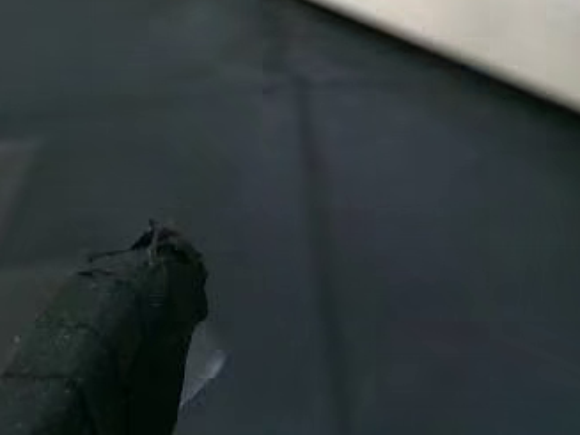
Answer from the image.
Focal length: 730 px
Q: Looking at this photo, what's the depth of point 77,176?
A: around 221 mm
Q: dist point 382,203 to point 70,318?
A: around 133 mm
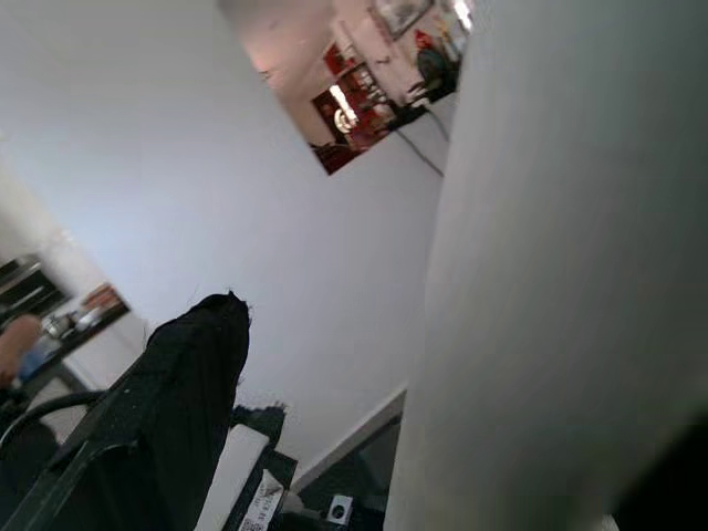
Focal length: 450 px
Q: Looking at this photo, what's the depth of point 510,170?
A: around 56 mm
Q: dist point 233,364 to point 548,49?
A: around 77 mm
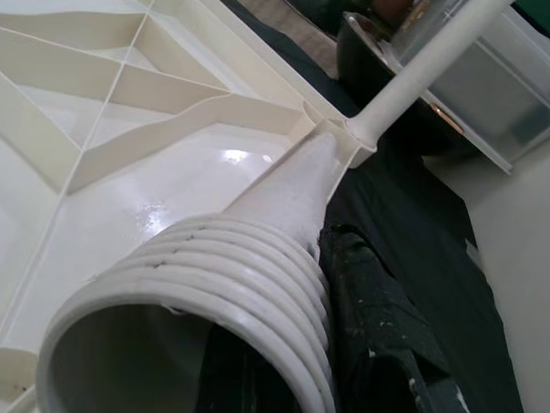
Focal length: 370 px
Q: Looking at this photo, what's the depth of point 27,107?
A: around 165 mm
Q: dist point 405,305 to point 27,107?
A: around 180 mm
